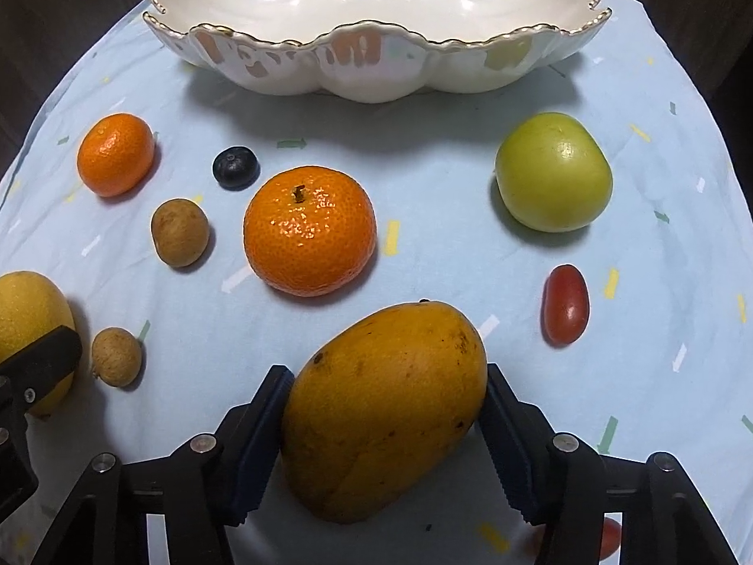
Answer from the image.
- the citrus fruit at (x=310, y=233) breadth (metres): 0.044
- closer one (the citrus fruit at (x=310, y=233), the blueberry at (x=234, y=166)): citrus fruit
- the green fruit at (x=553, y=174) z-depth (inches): 4.5
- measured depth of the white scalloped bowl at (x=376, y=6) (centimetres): 21.0
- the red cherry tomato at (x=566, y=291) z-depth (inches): 4.8
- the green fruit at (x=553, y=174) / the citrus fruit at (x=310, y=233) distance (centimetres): 8.4
